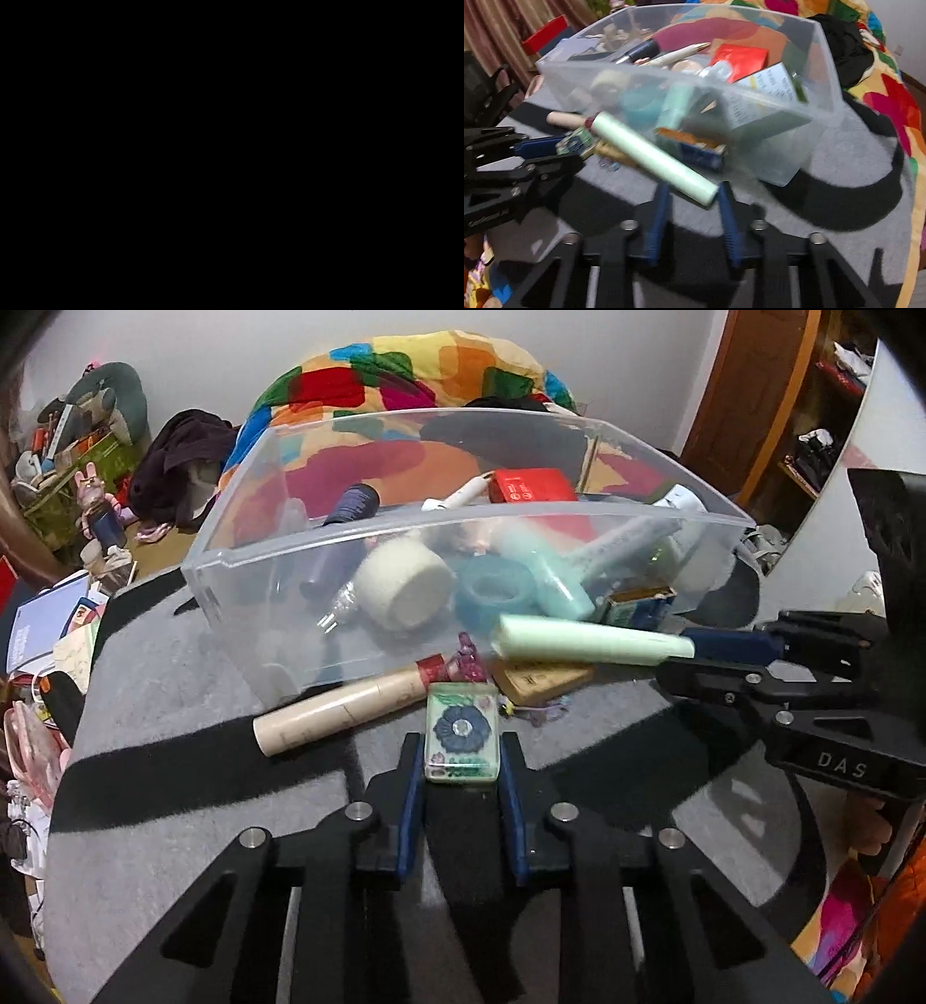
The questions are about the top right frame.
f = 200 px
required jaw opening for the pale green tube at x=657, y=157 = 0.017 m.
